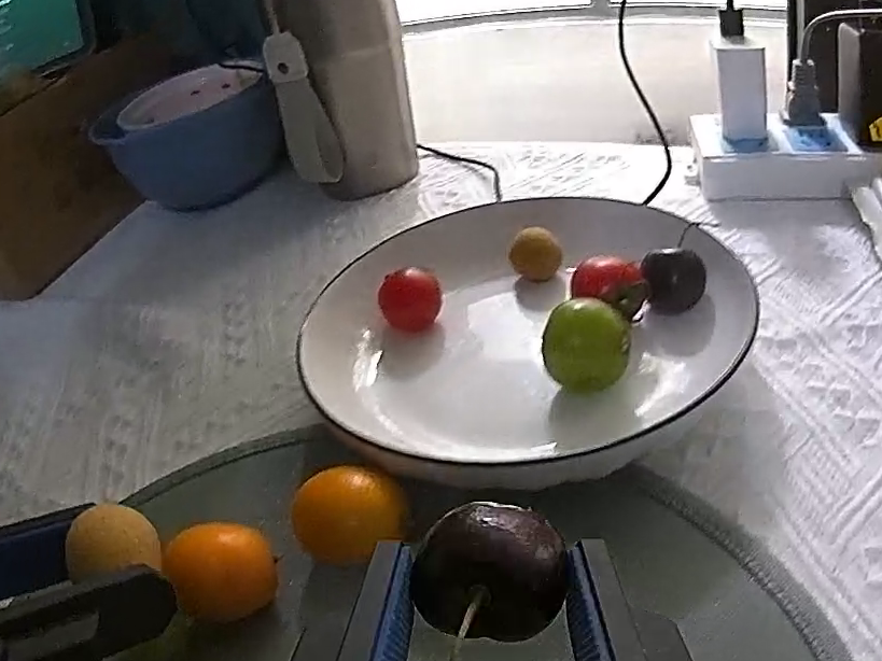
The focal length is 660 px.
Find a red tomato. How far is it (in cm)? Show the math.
Location: (408, 296)
Edge pixels: (399, 332), (419, 270)
Size in pixels = √((419 − 399)² + (332 − 270)²) = 65 px
Physical size ≈ 2.8 cm
Distance = focal length × physical size / size in pixels = 660 × 2.8 / 65 = 28.4 cm
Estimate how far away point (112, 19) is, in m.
0.471
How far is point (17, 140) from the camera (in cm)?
36.3
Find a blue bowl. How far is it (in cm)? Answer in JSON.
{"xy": [190, 142], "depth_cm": 39.9}
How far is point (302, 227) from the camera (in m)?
0.406
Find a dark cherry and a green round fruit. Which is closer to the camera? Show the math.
Dark cherry: pixel (490, 571), depth ≈ 11.0 cm
Green round fruit: pixel (586, 343), depth ≈ 22.5 cm
Depths: 11.0 < 22.5
Closer to the camera: dark cherry
